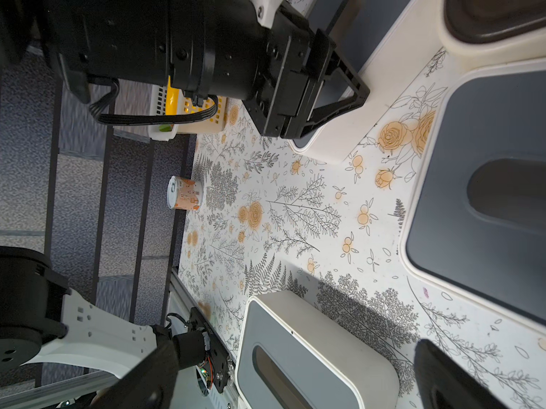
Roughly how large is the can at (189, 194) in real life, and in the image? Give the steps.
Real size ~ 8.7 cm
Edge pixels: (167, 191), (203, 196)
Size in the image = sqrt((203 - 167)**2 + (196 - 191)**2) = 36 px
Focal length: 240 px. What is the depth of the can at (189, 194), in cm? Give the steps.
Distance = focal length * real size / size in the image = 240 * 8.7 / 36 = 58.0 cm
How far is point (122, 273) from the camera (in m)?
0.667
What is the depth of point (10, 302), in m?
0.216
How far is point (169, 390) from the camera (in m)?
0.092
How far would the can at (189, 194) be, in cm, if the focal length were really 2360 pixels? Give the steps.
Distance = focal length * real size / size in the image = 2360 * 8.7 / 36 = 570.3 cm
